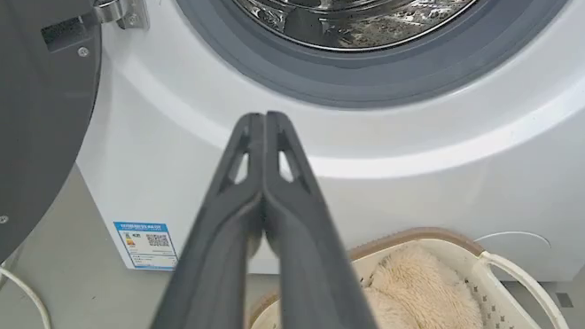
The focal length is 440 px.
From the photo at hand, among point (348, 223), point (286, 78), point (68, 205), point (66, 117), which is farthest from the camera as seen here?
point (68, 205)

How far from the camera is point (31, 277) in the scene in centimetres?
66.1

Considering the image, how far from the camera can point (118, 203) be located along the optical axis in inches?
20.63

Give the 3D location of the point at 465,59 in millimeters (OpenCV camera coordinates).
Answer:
(153, -93, 381)

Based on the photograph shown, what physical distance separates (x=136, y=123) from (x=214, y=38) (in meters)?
0.124

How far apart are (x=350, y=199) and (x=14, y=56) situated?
351mm

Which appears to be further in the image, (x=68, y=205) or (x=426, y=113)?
(x=68, y=205)

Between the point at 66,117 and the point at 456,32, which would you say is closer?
the point at 66,117

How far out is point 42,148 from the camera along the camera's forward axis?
33.7 centimetres

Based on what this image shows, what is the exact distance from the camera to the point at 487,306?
0.520 meters

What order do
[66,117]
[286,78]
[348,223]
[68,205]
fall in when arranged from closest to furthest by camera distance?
[66,117] → [286,78] → [348,223] → [68,205]

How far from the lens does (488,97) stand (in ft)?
1.350

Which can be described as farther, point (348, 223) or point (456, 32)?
point (348, 223)

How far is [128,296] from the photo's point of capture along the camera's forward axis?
0.637 metres

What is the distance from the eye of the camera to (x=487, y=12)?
39.2cm

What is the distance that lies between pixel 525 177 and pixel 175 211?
0.389 metres

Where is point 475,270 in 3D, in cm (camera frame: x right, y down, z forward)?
(20.4, 11.8, 51.6)

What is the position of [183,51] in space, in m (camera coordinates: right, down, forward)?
(-0.104, -0.104, 0.388)

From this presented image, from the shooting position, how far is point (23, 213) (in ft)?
1.182

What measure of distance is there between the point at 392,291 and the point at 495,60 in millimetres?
271

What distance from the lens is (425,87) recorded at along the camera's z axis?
403 mm

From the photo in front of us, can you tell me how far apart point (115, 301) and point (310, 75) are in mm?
444

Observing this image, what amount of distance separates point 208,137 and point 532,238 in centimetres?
39.7
